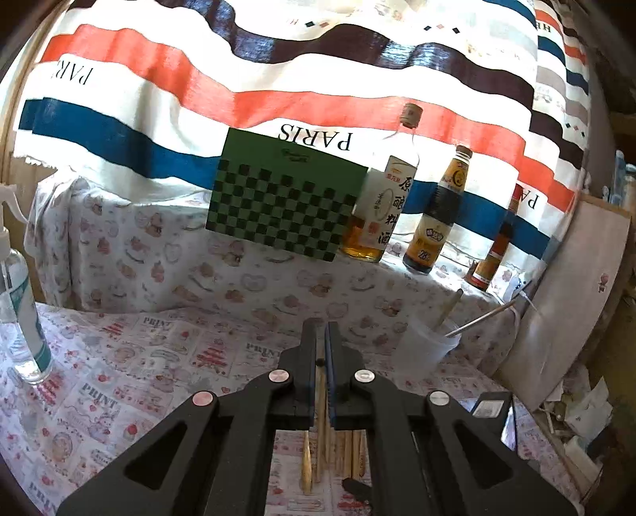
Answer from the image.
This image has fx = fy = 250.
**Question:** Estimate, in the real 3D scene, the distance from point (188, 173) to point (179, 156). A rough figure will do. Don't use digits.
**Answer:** three centimetres

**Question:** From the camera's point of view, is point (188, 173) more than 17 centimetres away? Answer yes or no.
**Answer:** yes

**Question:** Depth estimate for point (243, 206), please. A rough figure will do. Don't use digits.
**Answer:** twenty-eight centimetres

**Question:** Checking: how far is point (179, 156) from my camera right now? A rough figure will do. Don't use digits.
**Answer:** twenty-nine centimetres

